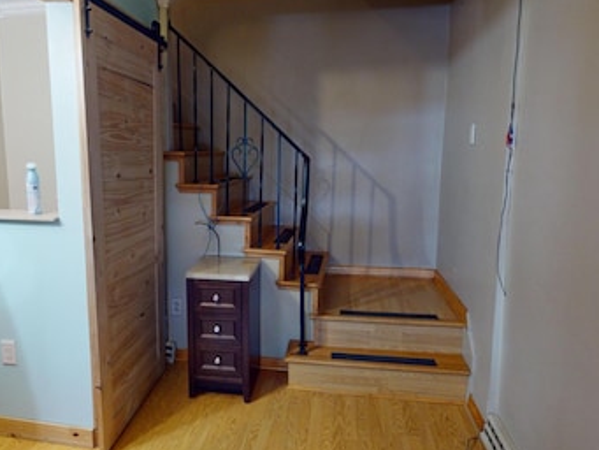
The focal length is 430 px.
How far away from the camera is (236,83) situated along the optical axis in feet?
12.1

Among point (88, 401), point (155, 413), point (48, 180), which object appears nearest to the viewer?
point (88, 401)

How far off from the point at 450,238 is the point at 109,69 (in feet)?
8.30

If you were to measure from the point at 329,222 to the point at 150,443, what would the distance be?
2318 mm

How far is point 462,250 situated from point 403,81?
59.6 inches

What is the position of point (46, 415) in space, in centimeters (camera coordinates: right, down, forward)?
(-124, 93, 199)

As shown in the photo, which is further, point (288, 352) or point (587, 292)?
point (288, 352)

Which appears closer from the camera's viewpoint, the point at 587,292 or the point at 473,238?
the point at 587,292

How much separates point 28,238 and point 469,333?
2.42 m

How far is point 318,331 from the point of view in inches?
111

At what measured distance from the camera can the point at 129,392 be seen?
2.21 metres

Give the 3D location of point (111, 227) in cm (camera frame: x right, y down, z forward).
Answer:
(-92, 1, 200)

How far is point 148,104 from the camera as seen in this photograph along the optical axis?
2357 mm

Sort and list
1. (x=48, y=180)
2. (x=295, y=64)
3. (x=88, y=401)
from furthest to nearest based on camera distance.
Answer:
1. (x=295, y=64)
2. (x=48, y=180)
3. (x=88, y=401)

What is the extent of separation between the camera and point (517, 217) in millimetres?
1985

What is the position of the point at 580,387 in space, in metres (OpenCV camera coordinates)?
(0.85, 0.50, 1.47)

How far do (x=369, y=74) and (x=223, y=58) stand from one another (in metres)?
1.24

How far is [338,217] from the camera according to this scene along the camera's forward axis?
12.6 feet

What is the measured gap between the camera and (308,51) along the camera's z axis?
3646mm

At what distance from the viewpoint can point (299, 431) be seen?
227 centimetres

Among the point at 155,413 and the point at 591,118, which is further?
the point at 155,413

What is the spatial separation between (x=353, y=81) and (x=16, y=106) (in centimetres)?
257

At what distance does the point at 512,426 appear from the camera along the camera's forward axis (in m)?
2.01
